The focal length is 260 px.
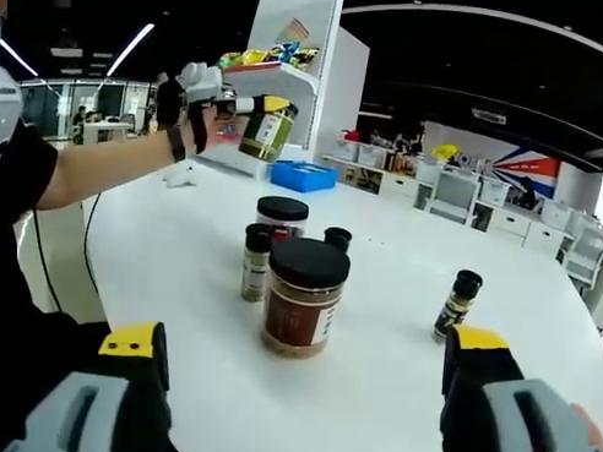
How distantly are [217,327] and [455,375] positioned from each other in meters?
0.290

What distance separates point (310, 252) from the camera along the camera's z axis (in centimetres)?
27.4

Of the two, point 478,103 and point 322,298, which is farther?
point 478,103

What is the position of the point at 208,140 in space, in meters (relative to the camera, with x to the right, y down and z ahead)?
(-0.173, -0.156, 0.439)

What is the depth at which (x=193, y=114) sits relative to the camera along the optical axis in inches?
15.54

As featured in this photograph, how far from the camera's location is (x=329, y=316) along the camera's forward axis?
0.858 ft

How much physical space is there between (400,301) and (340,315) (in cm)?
12.3

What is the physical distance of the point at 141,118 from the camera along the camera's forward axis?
5.403m

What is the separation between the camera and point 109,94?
4757mm

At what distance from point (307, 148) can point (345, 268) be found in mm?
1158

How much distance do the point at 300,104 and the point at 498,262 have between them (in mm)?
1180

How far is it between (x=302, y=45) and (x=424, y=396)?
5.167 ft

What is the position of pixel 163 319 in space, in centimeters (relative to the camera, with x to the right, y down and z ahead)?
(-17.7, 12.3, 28.5)

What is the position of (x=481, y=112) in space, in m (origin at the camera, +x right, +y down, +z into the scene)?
(4.495, -2.749, 4.840)

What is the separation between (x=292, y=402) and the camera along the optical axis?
21.8 cm

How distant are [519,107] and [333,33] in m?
4.563

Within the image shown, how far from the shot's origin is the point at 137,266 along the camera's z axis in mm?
368

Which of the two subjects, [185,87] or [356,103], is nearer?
[185,87]

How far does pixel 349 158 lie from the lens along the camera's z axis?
112.23 inches

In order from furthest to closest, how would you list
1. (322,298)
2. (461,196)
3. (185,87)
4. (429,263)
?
(461,196) → (429,263) → (185,87) → (322,298)

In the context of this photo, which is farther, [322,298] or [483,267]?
[483,267]

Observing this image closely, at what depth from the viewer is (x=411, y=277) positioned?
1.646 feet

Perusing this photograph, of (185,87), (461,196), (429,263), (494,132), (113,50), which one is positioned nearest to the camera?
(185,87)
